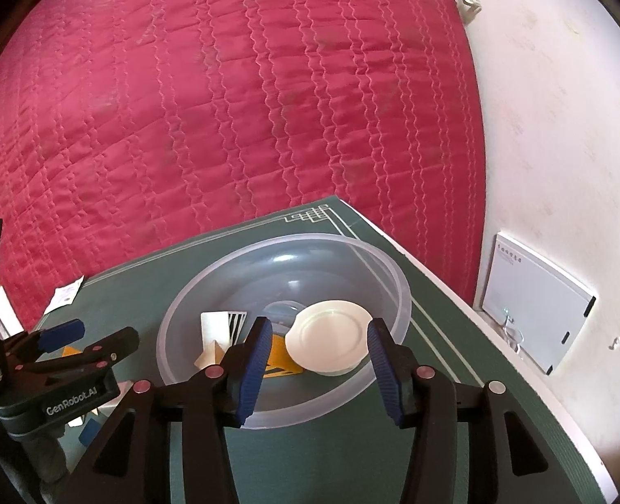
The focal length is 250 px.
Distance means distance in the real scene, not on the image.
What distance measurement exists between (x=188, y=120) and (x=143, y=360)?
41.6 cm

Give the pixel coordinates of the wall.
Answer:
(563, 123)

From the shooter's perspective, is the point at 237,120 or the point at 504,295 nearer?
the point at 237,120

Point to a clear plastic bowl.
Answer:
[219, 291]

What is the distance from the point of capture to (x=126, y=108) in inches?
13.53

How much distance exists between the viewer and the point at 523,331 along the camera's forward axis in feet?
1.836

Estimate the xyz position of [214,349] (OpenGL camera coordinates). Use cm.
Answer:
(-7.2, -7.2, -17.0)

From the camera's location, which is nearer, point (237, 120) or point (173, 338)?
point (173, 338)

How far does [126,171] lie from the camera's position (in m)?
0.402

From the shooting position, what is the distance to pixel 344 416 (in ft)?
0.455

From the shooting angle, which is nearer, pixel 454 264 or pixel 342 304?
pixel 342 304

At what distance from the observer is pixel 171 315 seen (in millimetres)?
213

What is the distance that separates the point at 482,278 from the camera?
758 mm

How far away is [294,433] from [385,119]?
0.562 m

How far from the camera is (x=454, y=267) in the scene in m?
0.698

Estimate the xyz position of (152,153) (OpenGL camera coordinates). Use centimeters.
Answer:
(-31.6, 19.8, -40.4)

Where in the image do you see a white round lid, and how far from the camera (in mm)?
(330, 334), 176 mm

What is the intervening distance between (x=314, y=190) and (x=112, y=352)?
0.464 m

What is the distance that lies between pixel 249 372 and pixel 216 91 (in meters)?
0.488

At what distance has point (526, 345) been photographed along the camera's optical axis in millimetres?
545
